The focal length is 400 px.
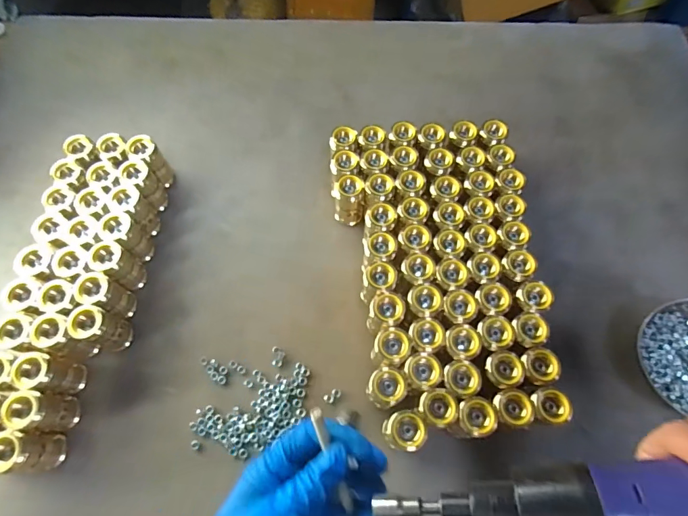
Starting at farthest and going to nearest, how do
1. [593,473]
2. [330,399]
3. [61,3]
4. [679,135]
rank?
[61,3] → [679,135] → [330,399] → [593,473]

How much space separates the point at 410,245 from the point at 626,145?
0.333m

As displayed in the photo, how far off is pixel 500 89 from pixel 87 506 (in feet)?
2.137

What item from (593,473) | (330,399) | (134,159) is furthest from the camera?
(134,159)

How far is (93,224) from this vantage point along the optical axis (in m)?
0.404

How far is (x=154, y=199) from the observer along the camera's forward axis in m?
0.454

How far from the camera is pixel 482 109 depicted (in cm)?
53.3

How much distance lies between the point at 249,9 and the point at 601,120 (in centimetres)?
116.9

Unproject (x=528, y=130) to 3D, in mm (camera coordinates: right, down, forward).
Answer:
(235, -163, 515)

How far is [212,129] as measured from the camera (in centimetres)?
52.2

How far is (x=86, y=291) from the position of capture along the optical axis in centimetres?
37.6

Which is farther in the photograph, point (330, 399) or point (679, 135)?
point (679, 135)

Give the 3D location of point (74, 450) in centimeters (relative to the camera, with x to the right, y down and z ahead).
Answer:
(-25.0, 17.9, 37.3)

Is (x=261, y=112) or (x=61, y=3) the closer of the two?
(x=261, y=112)

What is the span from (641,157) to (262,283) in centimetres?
48.7

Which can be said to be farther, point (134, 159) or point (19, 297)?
point (134, 159)

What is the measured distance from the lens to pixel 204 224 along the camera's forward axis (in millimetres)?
459

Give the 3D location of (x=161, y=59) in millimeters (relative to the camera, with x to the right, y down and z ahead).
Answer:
(-249, -271, 550)

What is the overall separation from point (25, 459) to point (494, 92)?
0.638 m

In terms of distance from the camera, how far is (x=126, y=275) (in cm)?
40.7

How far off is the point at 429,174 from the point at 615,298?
0.796ft

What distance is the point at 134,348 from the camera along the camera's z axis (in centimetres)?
41.1

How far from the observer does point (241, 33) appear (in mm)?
559
